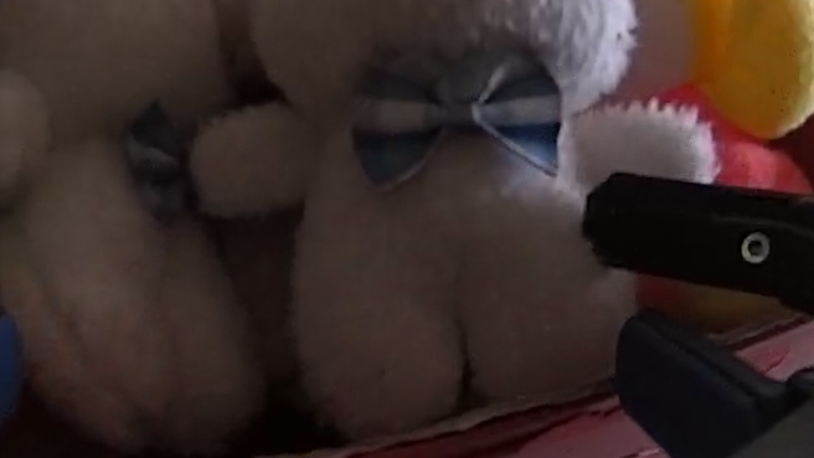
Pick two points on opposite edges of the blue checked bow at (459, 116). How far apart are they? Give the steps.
Physical span ≈ 3.9 cm
Edges: (354, 125), (560, 109)
Span in the image = √((560 − 354)² + (125 − 109)²) = 207 px
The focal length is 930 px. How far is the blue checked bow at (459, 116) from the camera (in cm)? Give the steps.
Distance = focal length × physical span ÷ span in the image = 930 × 3.9 ÷ 207 = 17.5 cm
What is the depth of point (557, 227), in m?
0.166
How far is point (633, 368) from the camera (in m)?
0.125
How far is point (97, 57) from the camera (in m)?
0.189
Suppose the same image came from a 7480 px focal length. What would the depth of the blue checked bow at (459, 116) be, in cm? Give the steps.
Distance = focal length × physical span ÷ span in the image = 7480 × 3.9 ÷ 207 = 140.9 cm
